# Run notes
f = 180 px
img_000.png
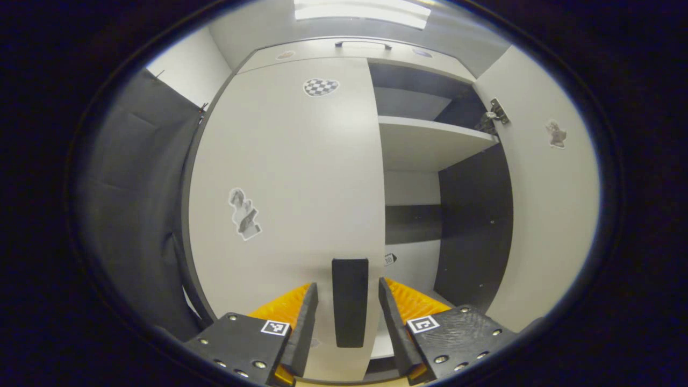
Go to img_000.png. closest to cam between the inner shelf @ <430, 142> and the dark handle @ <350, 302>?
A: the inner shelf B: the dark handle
B: the dark handle
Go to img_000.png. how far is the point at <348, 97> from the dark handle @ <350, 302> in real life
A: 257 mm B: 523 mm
A: 257 mm
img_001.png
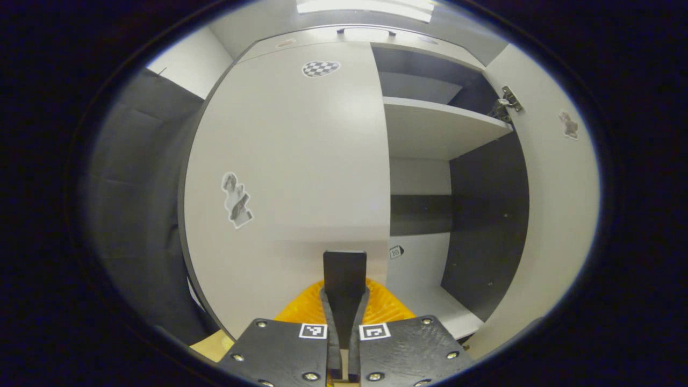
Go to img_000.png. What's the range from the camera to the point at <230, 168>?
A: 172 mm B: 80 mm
A: 172 mm
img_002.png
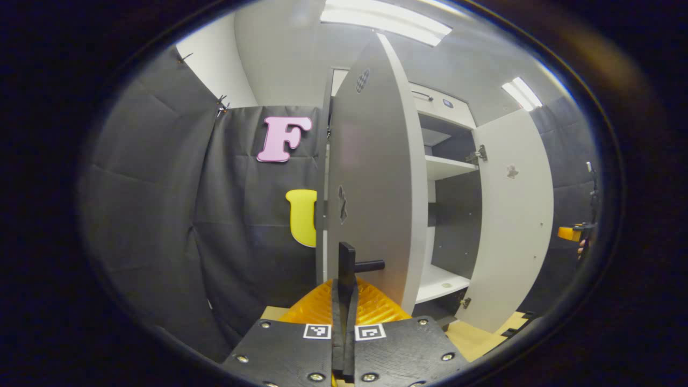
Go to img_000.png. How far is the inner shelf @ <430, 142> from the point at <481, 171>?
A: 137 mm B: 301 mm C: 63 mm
A: 137 mm
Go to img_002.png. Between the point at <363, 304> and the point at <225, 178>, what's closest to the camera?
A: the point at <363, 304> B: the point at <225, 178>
A: the point at <363, 304>
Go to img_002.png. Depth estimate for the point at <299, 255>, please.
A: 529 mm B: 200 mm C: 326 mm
C: 326 mm
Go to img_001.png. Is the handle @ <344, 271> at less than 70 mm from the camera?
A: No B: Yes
A: No
